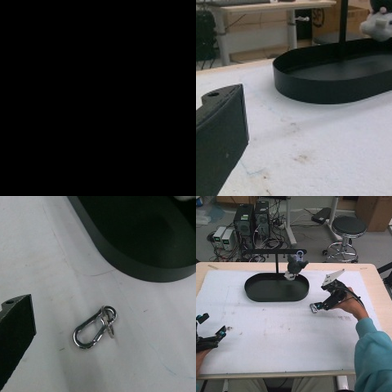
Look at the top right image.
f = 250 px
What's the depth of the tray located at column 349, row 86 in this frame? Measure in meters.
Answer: 0.289 m.
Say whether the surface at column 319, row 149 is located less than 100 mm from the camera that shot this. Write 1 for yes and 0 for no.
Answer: 0
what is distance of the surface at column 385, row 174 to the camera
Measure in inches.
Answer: 7.4 in.
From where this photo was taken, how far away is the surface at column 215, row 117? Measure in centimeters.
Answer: 7.5 cm.
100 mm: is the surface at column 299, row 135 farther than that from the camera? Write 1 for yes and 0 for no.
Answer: 1
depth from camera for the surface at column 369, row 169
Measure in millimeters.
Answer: 193 mm.
